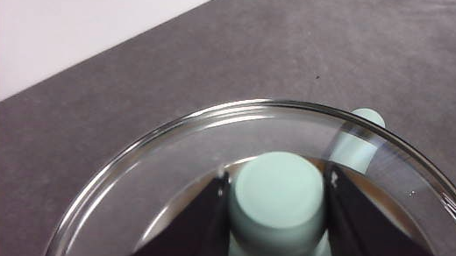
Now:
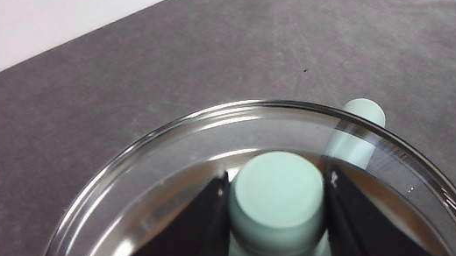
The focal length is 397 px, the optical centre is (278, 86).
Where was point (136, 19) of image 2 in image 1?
[161, 30]
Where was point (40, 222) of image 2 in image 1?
hidden
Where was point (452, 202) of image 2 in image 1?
moved
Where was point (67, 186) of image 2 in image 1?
hidden
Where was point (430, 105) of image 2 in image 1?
[434, 109]
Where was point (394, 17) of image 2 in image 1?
[402, 25]
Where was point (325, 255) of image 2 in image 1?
moved
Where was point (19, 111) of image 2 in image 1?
[62, 117]
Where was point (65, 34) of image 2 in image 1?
[99, 45]
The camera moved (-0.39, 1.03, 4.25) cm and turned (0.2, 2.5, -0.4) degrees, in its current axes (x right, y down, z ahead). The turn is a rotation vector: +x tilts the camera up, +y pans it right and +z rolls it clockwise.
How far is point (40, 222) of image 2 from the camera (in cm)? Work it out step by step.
In image 1: hidden, so can't triangulate
Depth ≈ 33.7 cm
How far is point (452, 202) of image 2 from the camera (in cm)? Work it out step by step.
In image 1: it moved, so can't triangulate
Depth ≈ 16.0 cm
